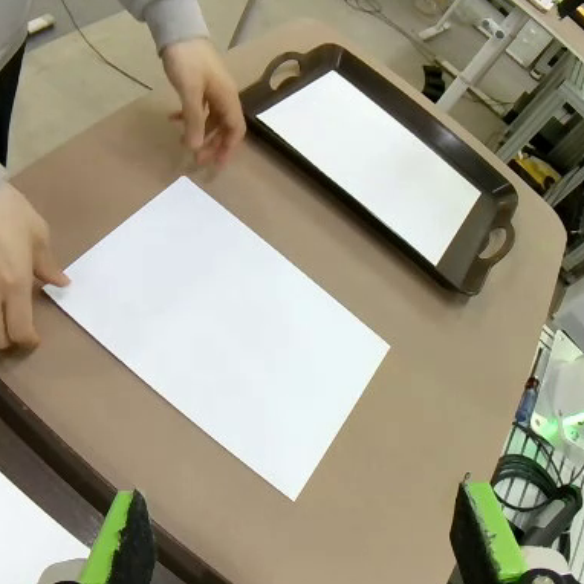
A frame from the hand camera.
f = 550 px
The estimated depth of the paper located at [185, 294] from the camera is 527 mm.
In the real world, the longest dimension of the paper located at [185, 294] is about 296 mm.
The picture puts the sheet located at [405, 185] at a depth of 731 mm.
